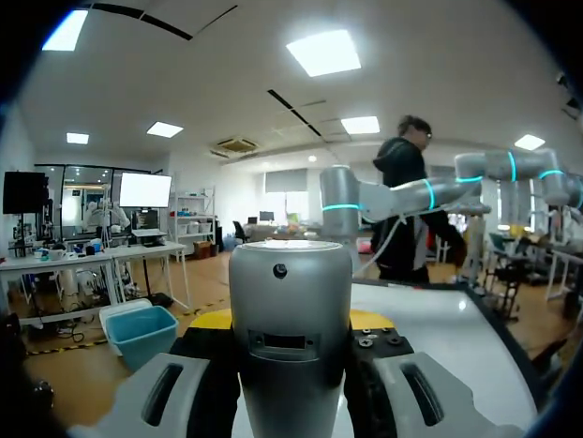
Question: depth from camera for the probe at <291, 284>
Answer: The depth of the probe at <291, 284> is 68 millimeters.

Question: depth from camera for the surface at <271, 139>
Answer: The depth of the surface at <271, 139> is 3961 millimeters.

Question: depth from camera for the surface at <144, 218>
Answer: The depth of the surface at <144, 218> is 1736 millimeters.

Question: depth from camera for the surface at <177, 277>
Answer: The depth of the surface at <177, 277> is 2831 millimeters.

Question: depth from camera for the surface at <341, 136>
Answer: The depth of the surface at <341, 136> is 3675 millimeters.

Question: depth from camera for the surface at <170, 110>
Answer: The depth of the surface at <170, 110> is 2291 millimeters.

